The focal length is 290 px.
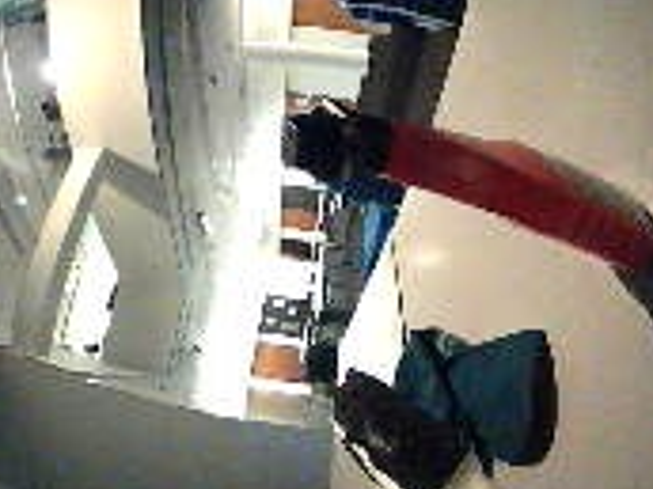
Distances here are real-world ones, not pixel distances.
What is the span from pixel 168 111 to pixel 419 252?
3.512 meters

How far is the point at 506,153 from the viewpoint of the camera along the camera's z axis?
151 mm

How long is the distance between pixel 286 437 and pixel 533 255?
2.198 metres

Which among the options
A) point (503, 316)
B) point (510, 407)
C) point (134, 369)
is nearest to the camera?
point (510, 407)

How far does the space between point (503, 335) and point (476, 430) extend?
0.405 ft

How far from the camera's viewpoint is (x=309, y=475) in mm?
1738

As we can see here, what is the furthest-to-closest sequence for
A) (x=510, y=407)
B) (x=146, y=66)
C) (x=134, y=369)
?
(x=134, y=369), (x=146, y=66), (x=510, y=407)

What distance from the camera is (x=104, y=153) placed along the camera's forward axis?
287.6 cm

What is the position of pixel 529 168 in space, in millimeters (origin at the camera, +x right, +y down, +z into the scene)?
(113, -46, 142)

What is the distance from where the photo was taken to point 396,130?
14.9 centimetres

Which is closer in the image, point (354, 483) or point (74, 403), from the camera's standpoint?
point (354, 483)

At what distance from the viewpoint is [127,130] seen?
2.698 m

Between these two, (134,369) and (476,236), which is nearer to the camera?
(476,236)

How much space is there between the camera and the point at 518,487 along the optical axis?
20.3 centimetres

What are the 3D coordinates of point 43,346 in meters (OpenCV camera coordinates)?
(-2.938, 0.947, 1.978)

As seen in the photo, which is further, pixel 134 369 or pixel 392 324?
pixel 134 369

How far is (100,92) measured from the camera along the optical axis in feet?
7.828

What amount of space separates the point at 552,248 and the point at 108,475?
9.533 feet

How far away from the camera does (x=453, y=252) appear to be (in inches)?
20.04

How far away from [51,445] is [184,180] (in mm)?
3459

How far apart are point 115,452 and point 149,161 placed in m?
3.036

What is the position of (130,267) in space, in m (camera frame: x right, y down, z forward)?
(-3.060, 0.268, 3.896)

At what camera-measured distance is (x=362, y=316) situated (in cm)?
115.5
